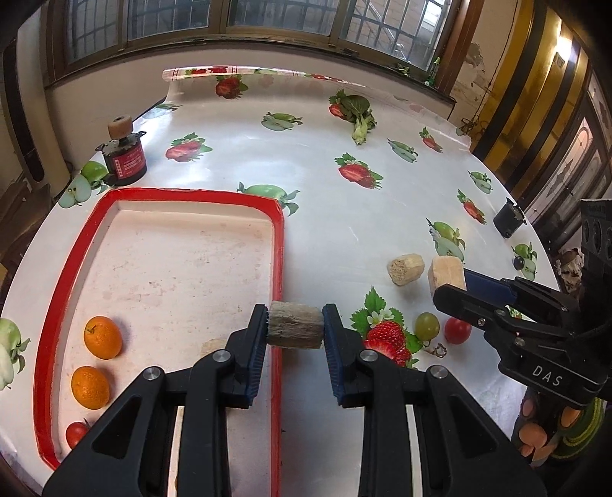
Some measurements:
1. I wonder if pixel (465, 285) is further away from the camera than the red tomato near (458, 331). Answer yes or no.
no
2. Pixel (371, 391) and the red-rimmed tray near (278, 245): which one is nearer to the camera?
That's pixel (371, 391).
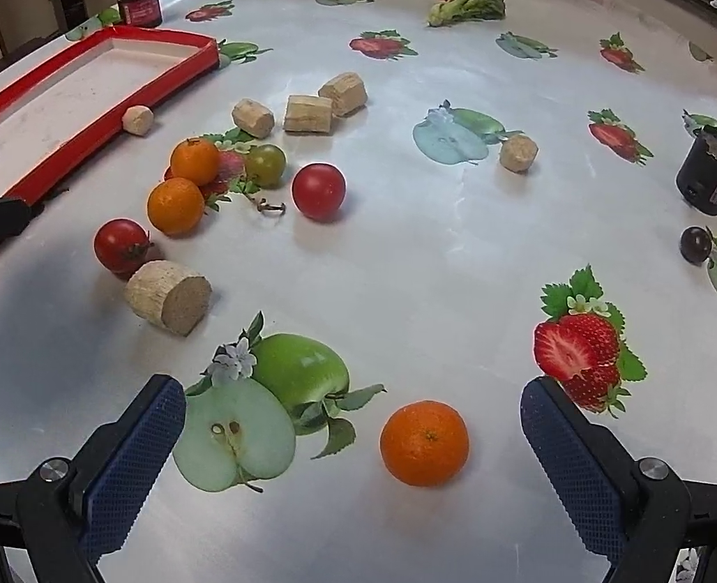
3. I wonder if pixel (123, 330) is further away from the camera than the black cup near (713, 171). Answer yes or no.
no
4. Pixel (658, 335) and the small red jar near (139, 3): which one is nearer to the camera?
That's pixel (658, 335).
